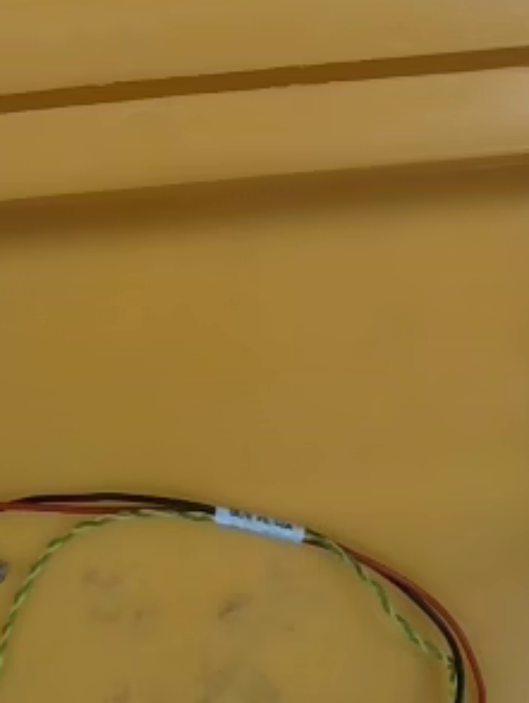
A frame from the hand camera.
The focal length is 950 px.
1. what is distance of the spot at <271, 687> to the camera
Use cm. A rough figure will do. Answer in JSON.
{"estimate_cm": 26}
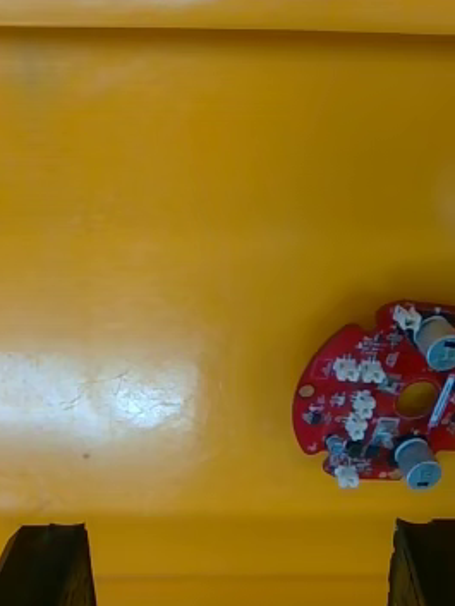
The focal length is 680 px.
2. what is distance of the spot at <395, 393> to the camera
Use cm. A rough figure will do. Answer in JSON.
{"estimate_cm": 28}
